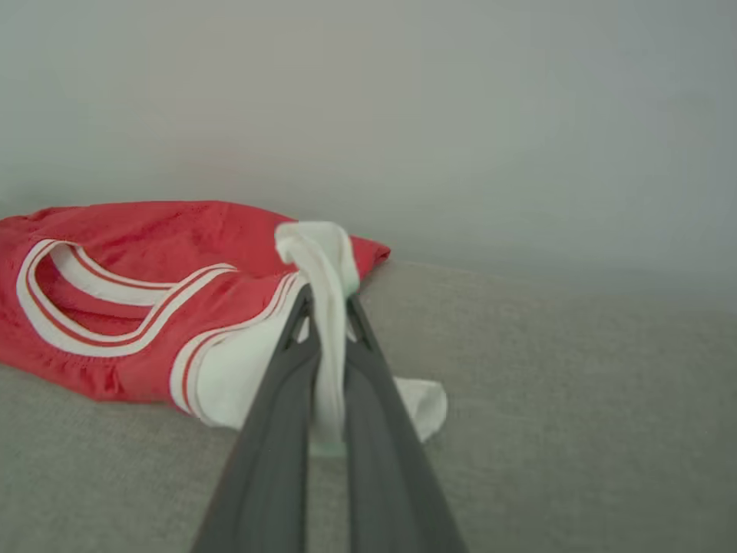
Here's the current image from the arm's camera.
<question>Say the depth of pixel (678, 83). [centimetres] Use a full sentence.</question>
<answer>Relative to the camera, pixel (678, 83) sits at a depth of 31.4 centimetres.</answer>
<question>Out of pixel (654, 99) and pixel (159, 107), which is closer in? Use a full sentence.</question>
<answer>Between pixel (654, 99) and pixel (159, 107), the one closer to the camera is pixel (654, 99).</answer>
<question>From this vantage point, how far off is pixel (323, 104), in centimetres? Use a full sentence.</question>
<answer>Relative to the camera, pixel (323, 104) sits at a depth of 37.4 centimetres.</answer>
<question>How far into the scene is pixel (156, 128), counting from the camera, in centimetres? Use a full sentence.</question>
<answer>The estimated depth of pixel (156, 128) from the camera is 42.6 centimetres.</answer>
<question>Pixel (134, 399): less than 40 centimetres from camera? Yes or no?</question>
<answer>yes</answer>
<question>How far is pixel (159, 107) to pixel (654, 99), in centimetres? Use a full sentence.</question>
<answer>The distance from pixel (159, 107) to pixel (654, 99) is 48.8 centimetres.</answer>
<question>What is the Euclidean distance between pixel (525, 357) and pixel (323, 104), in centimetres? Use a full sentence.</question>
<answer>The 3D distance between pixel (525, 357) and pixel (323, 104) comes to 30.1 centimetres.</answer>
<question>From the camera's point of view, is pixel (525, 357) more than 40 centimetres away? Yes or no?</question>
<answer>no</answer>
